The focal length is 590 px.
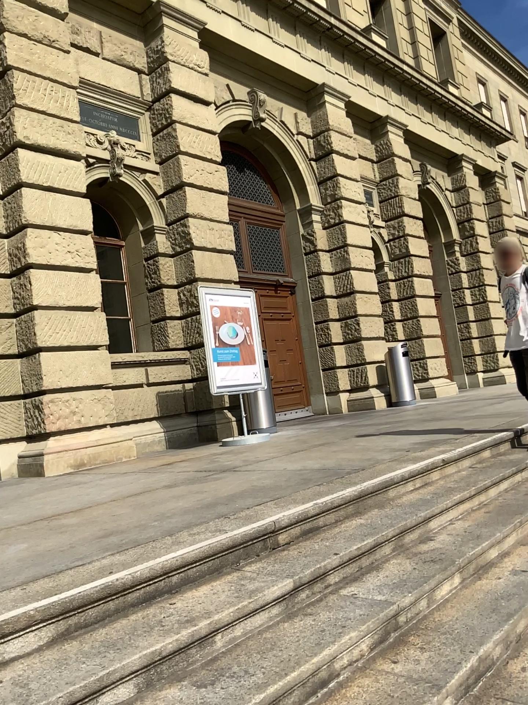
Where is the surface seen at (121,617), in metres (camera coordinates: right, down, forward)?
(-0.50, 0.96, 2.08)

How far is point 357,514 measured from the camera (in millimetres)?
3209

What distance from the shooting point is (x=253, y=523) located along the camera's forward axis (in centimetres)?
283

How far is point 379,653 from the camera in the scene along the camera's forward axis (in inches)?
85.0

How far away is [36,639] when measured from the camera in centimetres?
189

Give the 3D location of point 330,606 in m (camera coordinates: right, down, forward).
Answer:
(0.27, 1.04, 2.34)

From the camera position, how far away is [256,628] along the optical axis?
2.16m

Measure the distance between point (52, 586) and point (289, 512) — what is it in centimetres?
137

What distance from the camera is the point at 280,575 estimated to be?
2428 mm

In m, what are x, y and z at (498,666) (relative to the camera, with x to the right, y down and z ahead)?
(0.86, 1.18, 2.15)

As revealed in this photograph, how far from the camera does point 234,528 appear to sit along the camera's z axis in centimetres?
271

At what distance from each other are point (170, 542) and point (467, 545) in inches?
58.8

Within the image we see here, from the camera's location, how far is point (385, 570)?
2.67 m

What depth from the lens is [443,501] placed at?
3.48 m
